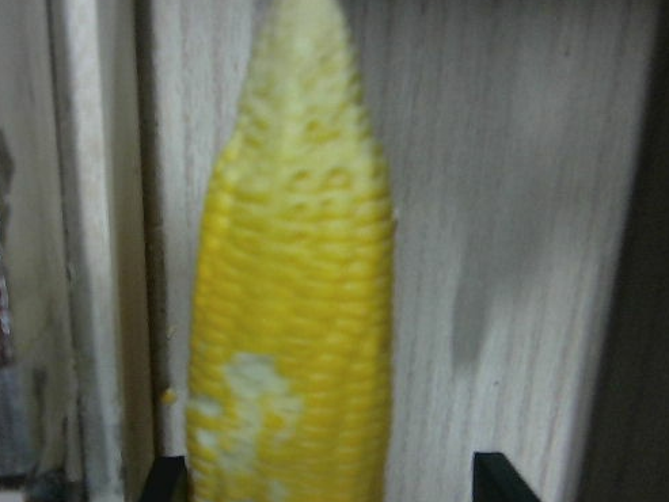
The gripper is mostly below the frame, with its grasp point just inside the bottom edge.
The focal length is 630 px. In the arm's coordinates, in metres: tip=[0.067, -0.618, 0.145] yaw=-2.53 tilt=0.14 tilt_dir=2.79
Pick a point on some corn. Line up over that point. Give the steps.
Corn: pixel (295, 337)
Spot straight below the gripper: (326, 481)
Offset right in the image ≈ -0.010 m
Offset up in the image ≈ 0.050 m
Image right, in the arm's axes = (cos(yaw), sin(yaw)) = (cos(-2.53), sin(-2.53)) = (-0.819, -0.574)
Image up, in the arm's axes = (-sin(yaw), cos(yaw)) = (0.574, -0.819)
Move = offset right * image right + offset up * image up = -0.010 * (-0.819, -0.574) + 0.050 * (0.574, -0.819) = (0.037, -0.035) m
Goal = tip + move = (0.067, -0.618) + (0.037, -0.035) = (0.104, -0.653) m
Length of the move = sqrt(0.037^2 + (-0.035)^2) = 0.051 m
Lined up before moving (within 0.02 m)? 0.051 >= 0.02, so no
